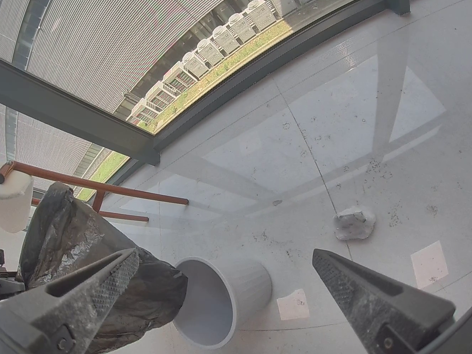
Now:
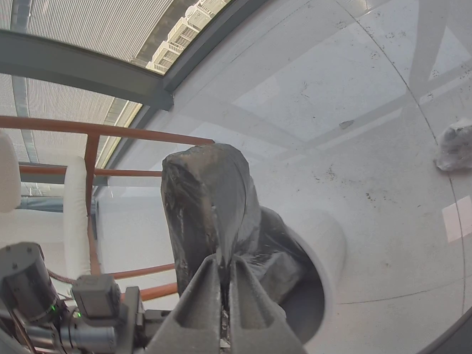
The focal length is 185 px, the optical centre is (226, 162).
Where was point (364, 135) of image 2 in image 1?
[288, 211]
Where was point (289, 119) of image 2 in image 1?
[241, 193]
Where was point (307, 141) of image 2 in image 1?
[251, 211]
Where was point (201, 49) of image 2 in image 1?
[186, 124]
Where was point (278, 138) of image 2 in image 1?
[232, 206]
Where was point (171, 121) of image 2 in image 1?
[156, 174]
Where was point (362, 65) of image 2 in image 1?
[294, 160]
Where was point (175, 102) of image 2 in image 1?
[162, 159]
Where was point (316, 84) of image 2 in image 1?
[262, 170]
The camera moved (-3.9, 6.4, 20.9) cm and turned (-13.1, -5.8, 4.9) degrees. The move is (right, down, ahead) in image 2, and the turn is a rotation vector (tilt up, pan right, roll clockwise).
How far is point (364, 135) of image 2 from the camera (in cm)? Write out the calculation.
In image 1: (288, 211)
Lens distortion: too large to triangulate
Estimated depth ≈ 33.4 cm
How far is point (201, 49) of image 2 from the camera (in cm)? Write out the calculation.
In image 1: (186, 124)
Lens distortion: too large to triangulate
Estimated depth ≈ 67.5 cm
